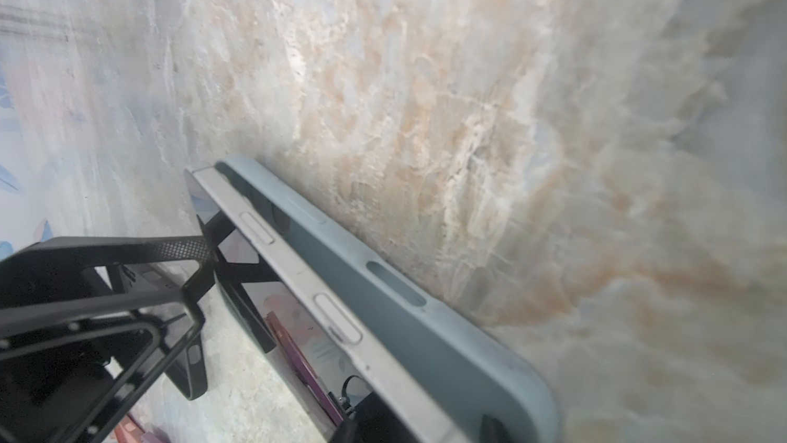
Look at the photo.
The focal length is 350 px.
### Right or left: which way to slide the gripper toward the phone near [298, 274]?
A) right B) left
B) left

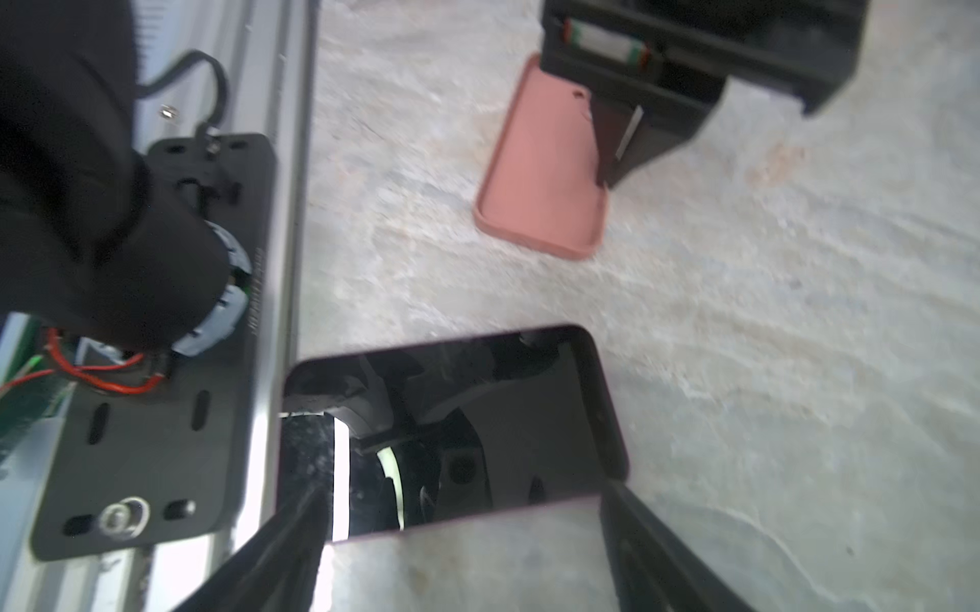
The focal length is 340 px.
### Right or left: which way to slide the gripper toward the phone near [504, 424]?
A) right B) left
A) right

